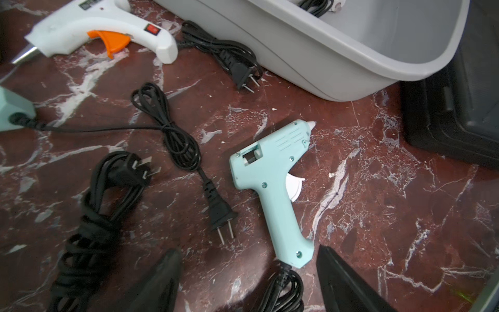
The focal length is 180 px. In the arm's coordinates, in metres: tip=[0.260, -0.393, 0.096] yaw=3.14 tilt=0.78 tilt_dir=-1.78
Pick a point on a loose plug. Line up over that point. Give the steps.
Loose plug: at (220, 215)
Spot straight below the gripper: (232, 235)
Gap right in the picture ≈ -0.013 m
Gap up in the picture ≈ 0.018 m
Picture right, in the arm's axes = (cos(yaw), sin(yaw)) = (cos(3.14), sin(3.14)) = (-1.000, 0.002)
Picture up, in the arm's axes = (-sin(yaw), cos(yaw)) = (-0.002, -1.000)
Move = gap right × picture right + gap up × picture up = -0.013 × (-1.000, 0.002) + 0.018 × (-0.002, -1.000) = (0.013, -0.018) m
Target = tip + move = (0.260, -0.393) + (0.013, -0.018) = (0.273, -0.411) m
Distance to move = √(0.013² + (-0.018)²) = 0.022 m
Already lined up (within 0.02 m)? 0.022 ≥ 0.02, so no
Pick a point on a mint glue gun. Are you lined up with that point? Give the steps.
Mint glue gun: at (270, 173)
Spot straight below the gripper: (232, 235)
Gap right in the picture ≈ 0.032 m
Gap up in the picture ≈ 0.054 m
Picture right, in the arm's axes = (cos(yaw), sin(yaw)) = (cos(3.14), sin(3.14)) = (-1.000, 0.002)
Picture up, in the arm's axes = (-sin(yaw), cos(yaw)) = (-0.002, -1.000)
Move = gap right × picture right + gap up × picture up = 0.032 × (-1.000, 0.002) + 0.054 × (-0.002, -1.000) = (-0.032, -0.054) m
Target = tip + move = (0.260, -0.393) + (-0.032, -0.054) = (0.228, -0.447) m
Distance to move = √((-0.032)² + (-0.054)²) = 0.063 m
Lined up (within 0.02 m)? 0.063 ≥ 0.02, so no
